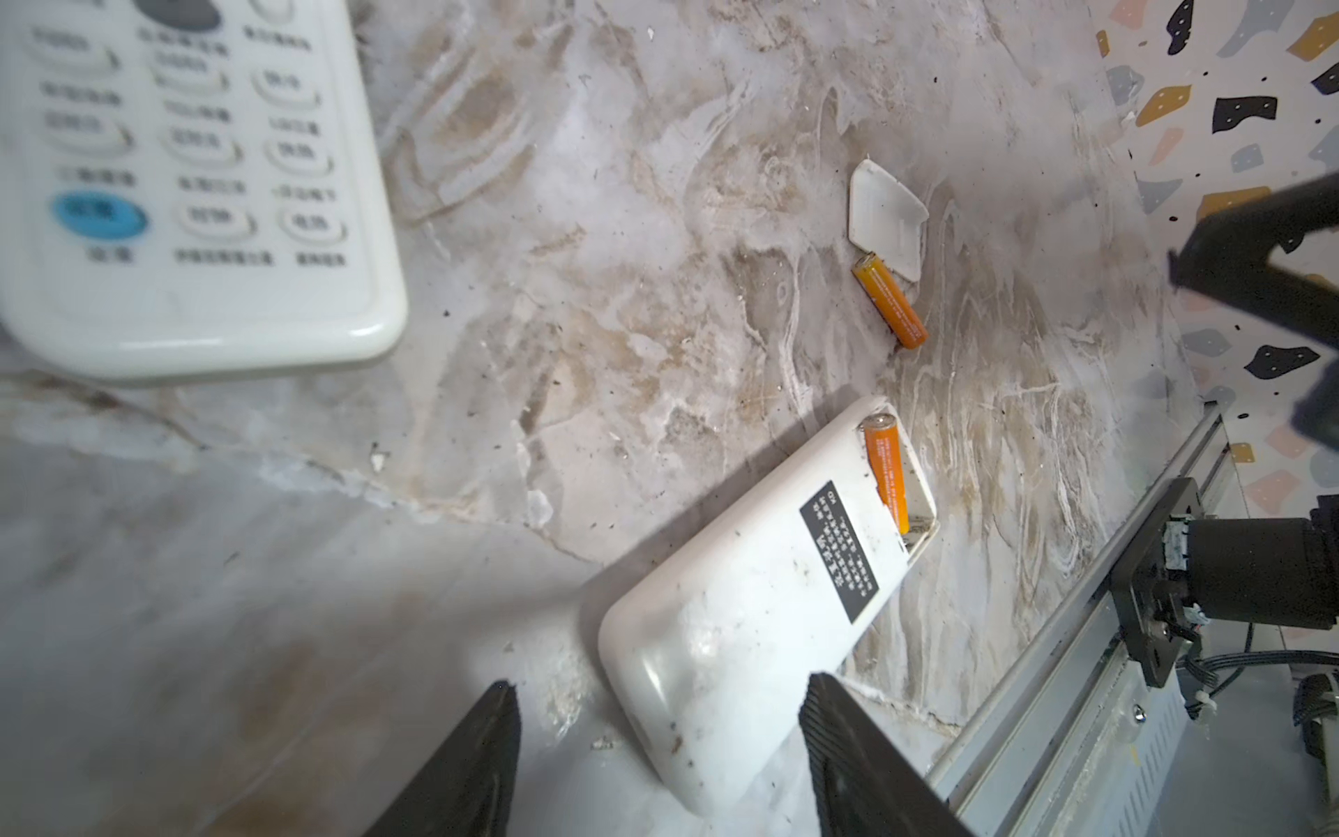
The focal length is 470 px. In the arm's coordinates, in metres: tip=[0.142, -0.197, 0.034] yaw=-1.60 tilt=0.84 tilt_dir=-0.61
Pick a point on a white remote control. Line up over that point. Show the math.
White remote control: at (197, 239)
Going straight down, the gripper lands at: (625, 695)
Offset right in the picture: about -0.079 m
Offset up in the picture: about 0.074 m
Picture right, in the arm's axes = (cos(yaw), sin(yaw)) = (cos(-1.60), sin(-1.60)) = (-0.029, -1.000)
Picture up, in the arm's axes = (-sin(yaw), cos(yaw)) = (1.000, -0.029)
Move = offset right * picture right + offset up * picture up = -0.079 * (-0.029, -1.000) + 0.074 * (1.000, -0.029) = (0.076, 0.077) m
Target = tip + move = (0.142, -0.197) + (0.076, 0.077) = (0.218, -0.120) m
Distance to move = sqrt(0.076^2 + 0.077^2) = 0.108 m
Already lined up (within 0.02 m)? 0.108 >= 0.02, so no
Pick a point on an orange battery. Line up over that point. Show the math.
Orange battery: at (872, 271)
Going straight down, the gripper lands at: (625, 695)
Offset right in the picture: about 0.113 m
Offset up in the picture: about 0.132 m
Picture right, in the arm's axes = (cos(yaw), sin(yaw)) = (cos(-1.60), sin(-1.60)) = (-0.029, -1.000)
Picture up, in the arm's axes = (-sin(yaw), cos(yaw)) = (1.000, -0.029)
Move = offset right * picture right + offset up * picture up = 0.113 * (-0.029, -1.000) + 0.132 * (1.000, -0.029) = (0.129, -0.117) m
Target = tip + move = (0.142, -0.197) + (0.129, -0.117) = (0.271, -0.314) m
Distance to move = sqrt(0.129^2 + (-0.117)^2) = 0.174 m
Already lined up (within 0.02 m)? 0.174 >= 0.02, so no
